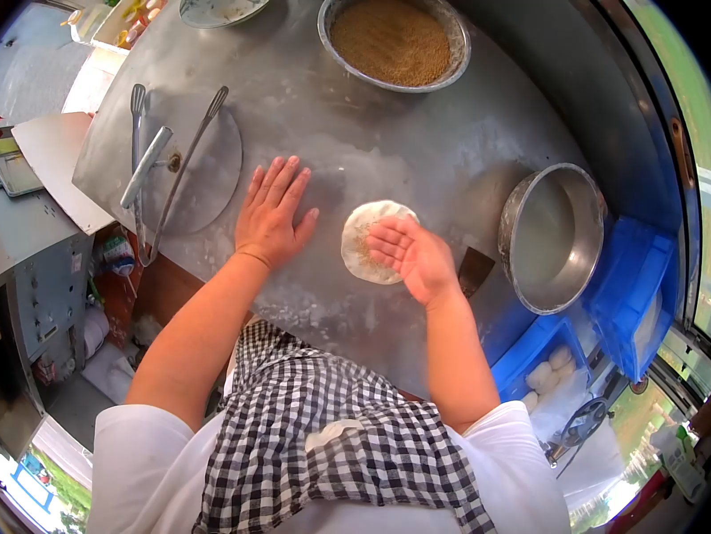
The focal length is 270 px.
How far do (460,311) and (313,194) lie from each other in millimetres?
278

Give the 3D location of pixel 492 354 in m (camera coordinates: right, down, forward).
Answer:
(0.322, 0.197, 0.558)

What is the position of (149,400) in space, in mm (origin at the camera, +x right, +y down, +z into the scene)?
(-206, 132, 192)

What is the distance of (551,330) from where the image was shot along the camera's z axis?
49.0 cm

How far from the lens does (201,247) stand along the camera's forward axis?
41.4cm

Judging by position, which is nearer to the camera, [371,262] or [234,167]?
[234,167]

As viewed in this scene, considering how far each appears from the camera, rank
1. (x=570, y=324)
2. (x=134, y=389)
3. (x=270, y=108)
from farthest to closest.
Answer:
(x=570, y=324) > (x=270, y=108) > (x=134, y=389)

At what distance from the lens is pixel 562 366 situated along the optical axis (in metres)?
0.622

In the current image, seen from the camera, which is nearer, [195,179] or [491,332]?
[195,179]

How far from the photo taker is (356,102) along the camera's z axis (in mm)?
369

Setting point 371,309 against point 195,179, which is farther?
point 371,309

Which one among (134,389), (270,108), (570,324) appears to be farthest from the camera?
(570,324)

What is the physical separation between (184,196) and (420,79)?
16.52 inches

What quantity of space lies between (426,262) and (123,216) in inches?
20.74

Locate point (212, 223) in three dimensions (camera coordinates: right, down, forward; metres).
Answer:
(-0.235, -0.075, 0.405)

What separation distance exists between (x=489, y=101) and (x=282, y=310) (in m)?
0.540

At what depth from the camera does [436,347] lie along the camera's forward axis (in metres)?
0.366

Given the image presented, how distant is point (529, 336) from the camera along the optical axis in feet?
1.775

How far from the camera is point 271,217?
0.368 meters

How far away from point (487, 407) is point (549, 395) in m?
0.602

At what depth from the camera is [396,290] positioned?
478 mm

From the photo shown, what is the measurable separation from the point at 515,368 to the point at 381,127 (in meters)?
0.556

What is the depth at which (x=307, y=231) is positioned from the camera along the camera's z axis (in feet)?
1.326
